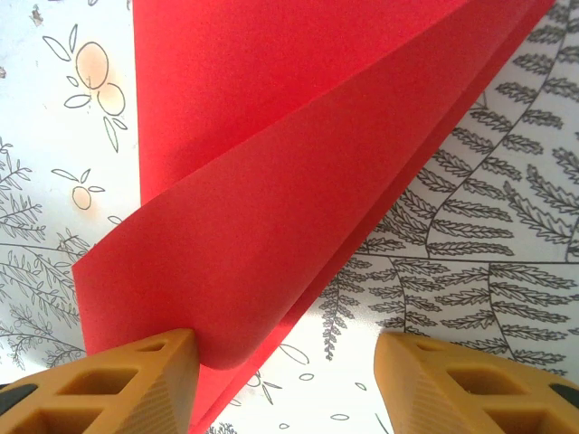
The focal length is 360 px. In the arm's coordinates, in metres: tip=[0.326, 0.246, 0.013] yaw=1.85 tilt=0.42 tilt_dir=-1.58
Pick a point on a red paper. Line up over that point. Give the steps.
Red paper: pixel (300, 110)
Where the gripper would land: (301, 332)
Error right in the image ≈ 0.003 m
Error up in the image ≈ 0.059 m
Image right, in the arm's axes = (cos(yaw), sin(yaw)) = (cos(1.85), sin(1.85)) = (-0.276, 0.961)
Image up, in the arm's axes = (-sin(yaw), cos(yaw)) = (-0.961, -0.276)
Move = error right × image right + error up × image up = 0.003 × (-0.276, 0.961) + 0.059 × (-0.961, -0.276) = (-0.058, -0.013) m
New position = tip + move = (0.326, 0.246) + (-0.058, -0.013) = (0.268, 0.233) m
Length of the move = √((-0.058)² + (-0.013)²) = 0.059 m
Lined up already (within 0.02 m)? 0.059 ≥ 0.02, so no
